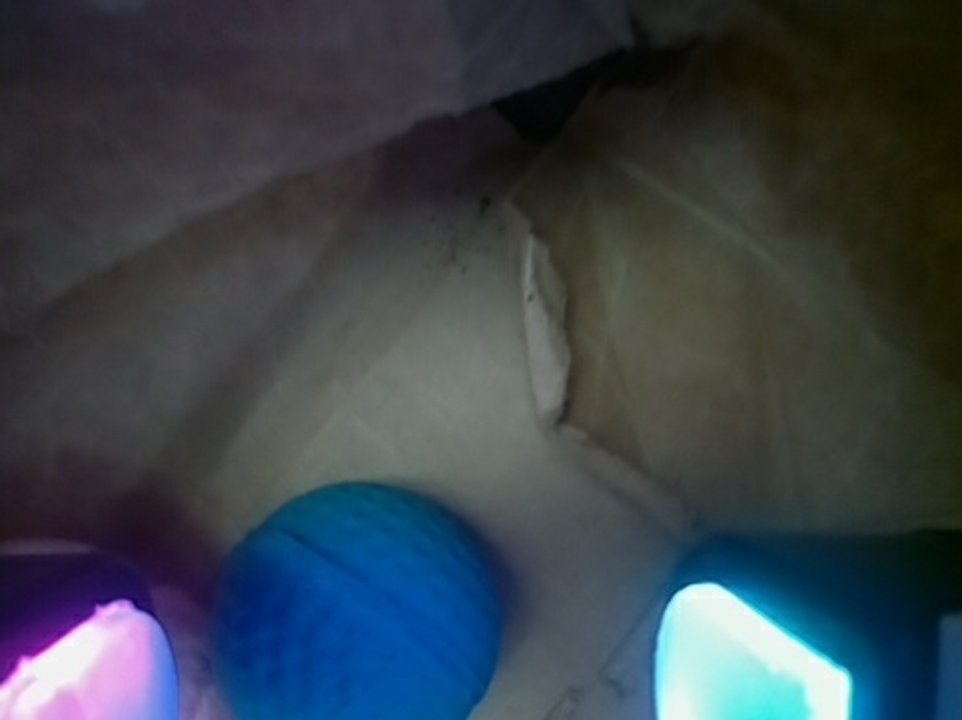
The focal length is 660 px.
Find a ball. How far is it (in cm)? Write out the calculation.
Pixel: (358, 627)
Opposite edges: (210, 632), (503, 632)
Size in the image = 503 - 210 = 293 px
Actual size: about 4.0 cm
Distance = focal length * actual size / size in the image = 660 * 4.0 / 293 = 9.0 cm
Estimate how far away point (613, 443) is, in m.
0.110
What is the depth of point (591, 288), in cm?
11.4
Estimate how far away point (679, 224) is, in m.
0.114
